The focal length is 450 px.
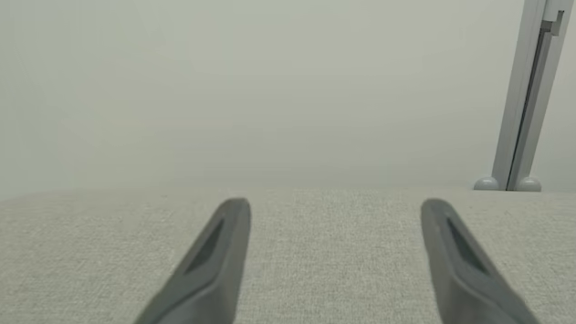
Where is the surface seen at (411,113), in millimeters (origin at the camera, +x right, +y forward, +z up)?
(193, 688, 76)

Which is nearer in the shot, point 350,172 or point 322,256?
point 322,256

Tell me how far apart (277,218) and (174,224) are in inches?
3.38

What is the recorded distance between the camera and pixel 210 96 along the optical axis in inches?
28.59

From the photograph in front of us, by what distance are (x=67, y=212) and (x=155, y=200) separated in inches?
3.10

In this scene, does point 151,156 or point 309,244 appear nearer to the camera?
point 309,244

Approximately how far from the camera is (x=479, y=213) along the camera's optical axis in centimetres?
37.1

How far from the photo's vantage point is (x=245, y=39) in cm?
67.9

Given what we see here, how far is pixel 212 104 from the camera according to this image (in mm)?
731

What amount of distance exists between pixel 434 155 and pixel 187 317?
68.6 cm

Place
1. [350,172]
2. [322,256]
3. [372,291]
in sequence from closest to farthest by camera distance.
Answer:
[372,291] < [322,256] < [350,172]

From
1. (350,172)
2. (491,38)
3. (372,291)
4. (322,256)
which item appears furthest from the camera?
(350,172)

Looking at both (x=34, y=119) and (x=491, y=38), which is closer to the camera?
(x=491, y=38)

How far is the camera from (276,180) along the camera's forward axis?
30.48 inches

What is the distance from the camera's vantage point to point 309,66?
681 mm

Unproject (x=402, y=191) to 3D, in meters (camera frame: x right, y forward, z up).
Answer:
(0.109, 0.420, -0.028)

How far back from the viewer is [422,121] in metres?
0.690

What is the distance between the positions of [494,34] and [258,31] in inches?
13.45

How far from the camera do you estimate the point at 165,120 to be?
2.475 feet

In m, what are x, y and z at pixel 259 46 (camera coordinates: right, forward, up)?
(-0.040, 0.679, 0.171)

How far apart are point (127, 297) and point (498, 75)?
584 mm

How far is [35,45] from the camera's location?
0.733 m

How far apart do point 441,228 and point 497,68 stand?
2.099 ft
